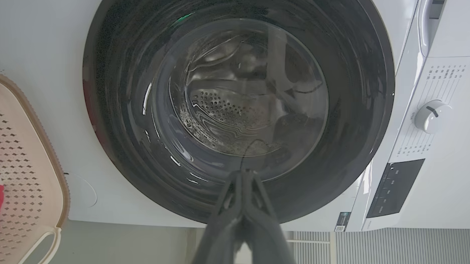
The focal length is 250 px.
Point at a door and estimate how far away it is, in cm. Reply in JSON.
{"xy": [128, 115], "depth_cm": 42.9}
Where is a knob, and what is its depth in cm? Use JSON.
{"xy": [431, 116], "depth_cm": 42.1}
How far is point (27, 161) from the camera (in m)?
0.44
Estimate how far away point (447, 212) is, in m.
0.61
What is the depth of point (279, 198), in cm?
50.8
